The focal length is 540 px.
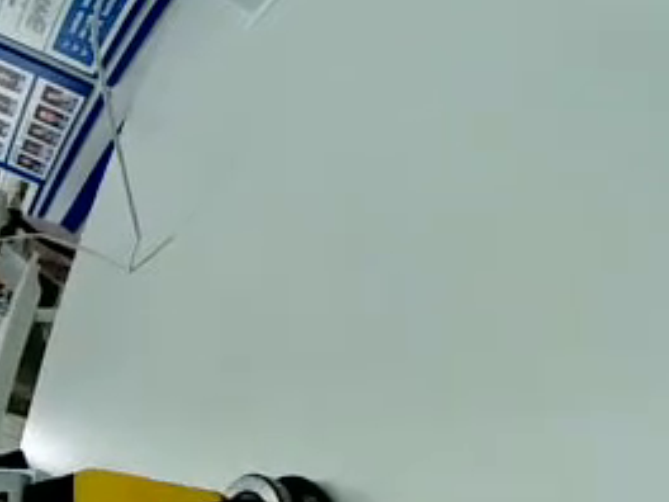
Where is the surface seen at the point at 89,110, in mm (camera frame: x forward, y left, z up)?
(2690, 1326, 807)

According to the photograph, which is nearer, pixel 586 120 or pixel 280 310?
pixel 586 120

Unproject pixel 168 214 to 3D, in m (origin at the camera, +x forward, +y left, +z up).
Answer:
(0.387, 0.123, 0.028)

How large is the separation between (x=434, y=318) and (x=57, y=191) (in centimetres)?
362.5

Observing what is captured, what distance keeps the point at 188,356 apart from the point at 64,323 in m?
0.43

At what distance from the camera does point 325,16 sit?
0.30m

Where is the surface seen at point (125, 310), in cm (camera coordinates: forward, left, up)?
(38.2, 15.7, -4.4)

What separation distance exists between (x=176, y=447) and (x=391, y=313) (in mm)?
132

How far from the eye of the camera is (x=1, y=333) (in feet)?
6.08

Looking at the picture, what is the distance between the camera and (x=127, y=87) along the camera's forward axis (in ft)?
8.40

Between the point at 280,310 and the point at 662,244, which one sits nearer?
the point at 662,244

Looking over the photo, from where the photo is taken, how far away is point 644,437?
82 mm

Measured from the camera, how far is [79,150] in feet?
9.64

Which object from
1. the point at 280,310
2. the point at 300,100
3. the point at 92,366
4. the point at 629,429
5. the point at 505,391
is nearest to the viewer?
the point at 629,429

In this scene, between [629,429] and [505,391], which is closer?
[629,429]

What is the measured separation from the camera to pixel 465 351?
0.13 metres

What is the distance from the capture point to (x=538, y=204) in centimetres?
12.6

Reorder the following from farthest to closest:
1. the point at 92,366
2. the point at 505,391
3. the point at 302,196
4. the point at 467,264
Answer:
the point at 92,366
the point at 302,196
the point at 467,264
the point at 505,391

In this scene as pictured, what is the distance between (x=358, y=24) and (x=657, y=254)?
20.5 centimetres

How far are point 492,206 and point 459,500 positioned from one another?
2.91 inches

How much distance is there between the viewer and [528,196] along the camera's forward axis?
13.0 centimetres

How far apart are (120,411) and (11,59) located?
110.05 inches

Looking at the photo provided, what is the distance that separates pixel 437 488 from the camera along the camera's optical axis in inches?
4.46
